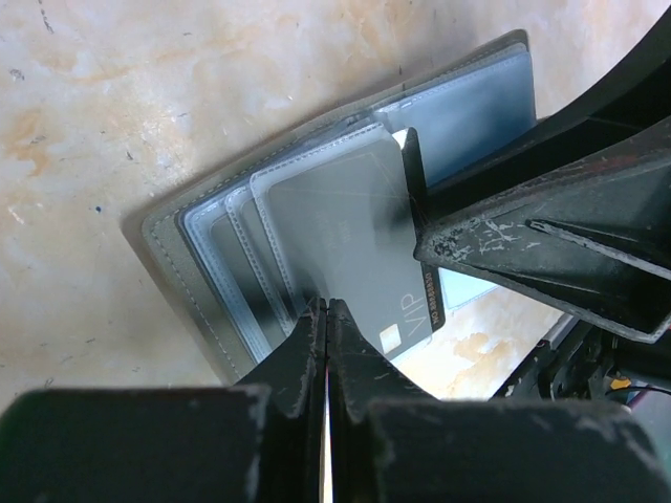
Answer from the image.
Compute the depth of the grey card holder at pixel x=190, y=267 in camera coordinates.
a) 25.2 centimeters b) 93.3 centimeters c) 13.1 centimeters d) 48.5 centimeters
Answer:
c
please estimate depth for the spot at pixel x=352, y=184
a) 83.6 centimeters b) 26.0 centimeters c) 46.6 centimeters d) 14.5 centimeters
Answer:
d
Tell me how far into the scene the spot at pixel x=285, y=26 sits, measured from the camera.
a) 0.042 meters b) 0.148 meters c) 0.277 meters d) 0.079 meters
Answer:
b
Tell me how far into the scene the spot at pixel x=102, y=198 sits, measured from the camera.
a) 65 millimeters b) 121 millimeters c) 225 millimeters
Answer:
b
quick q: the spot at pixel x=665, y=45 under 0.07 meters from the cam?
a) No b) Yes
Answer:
a
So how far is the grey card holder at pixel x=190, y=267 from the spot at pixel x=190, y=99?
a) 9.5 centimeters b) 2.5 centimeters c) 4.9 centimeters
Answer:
c
